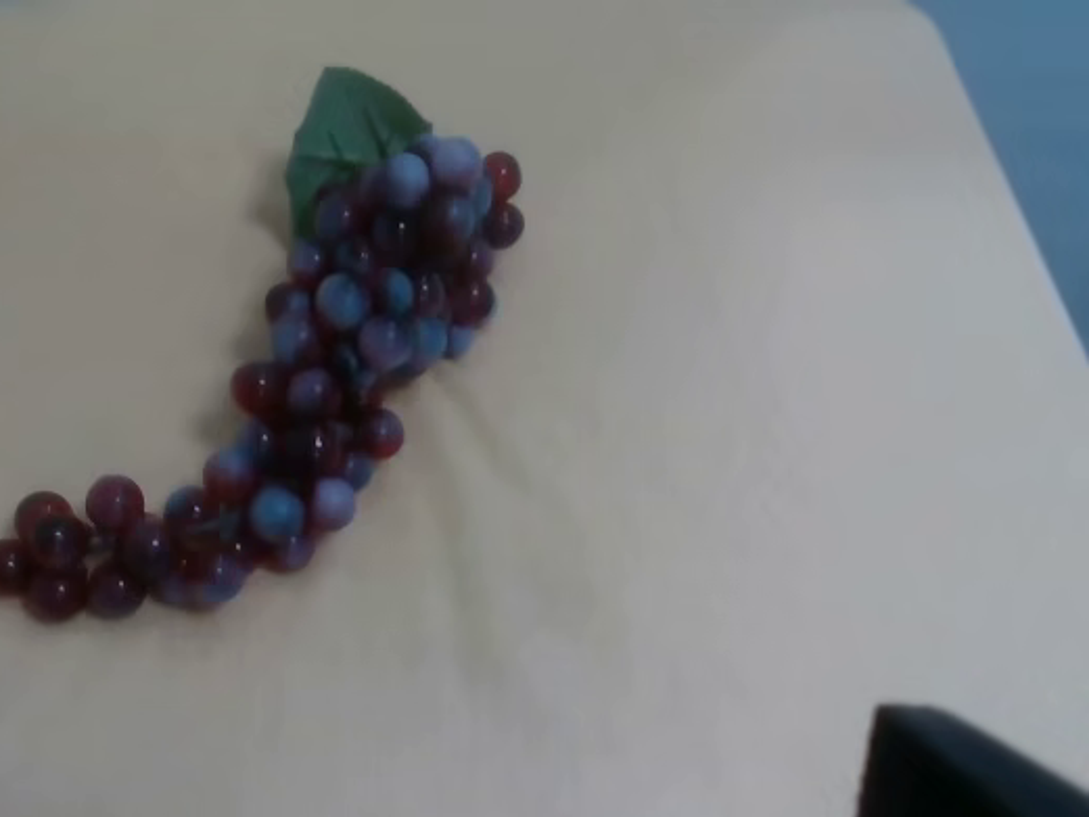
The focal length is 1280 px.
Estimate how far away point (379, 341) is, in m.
0.431
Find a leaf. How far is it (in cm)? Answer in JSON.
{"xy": [358, 124], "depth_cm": 46.8}
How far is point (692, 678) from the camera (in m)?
0.409
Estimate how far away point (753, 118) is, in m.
0.562
